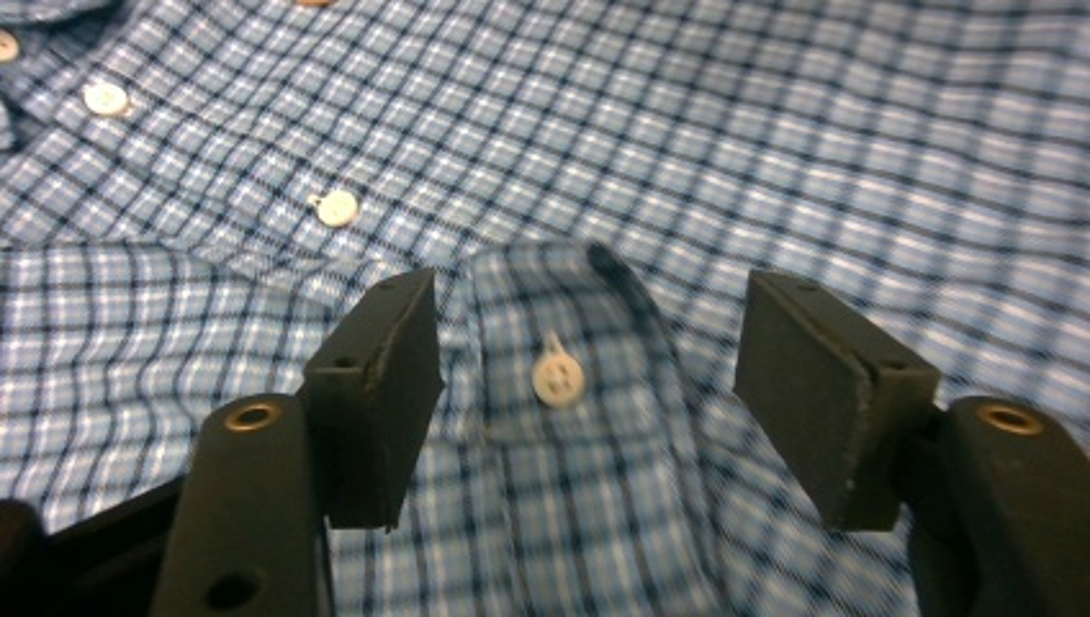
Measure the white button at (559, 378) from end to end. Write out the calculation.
Actual span ≈ 1.3 cm
Edge pixels: (559, 340), (559, 407)
Span in pixels = 407 - 340 = 67 px
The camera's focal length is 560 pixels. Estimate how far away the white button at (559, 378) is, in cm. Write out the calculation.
Distance from the camera = focal length × actual span / span in pixels = 560 × 1.3 / 67 = 10.9 cm
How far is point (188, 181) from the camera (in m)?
0.153
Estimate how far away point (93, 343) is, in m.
0.136
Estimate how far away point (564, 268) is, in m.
0.116
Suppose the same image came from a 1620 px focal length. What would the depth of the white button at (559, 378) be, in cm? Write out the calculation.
Distance from the camera = focal length × actual span / span in pixels = 1620 × 1.3 / 67 = 31.4 cm
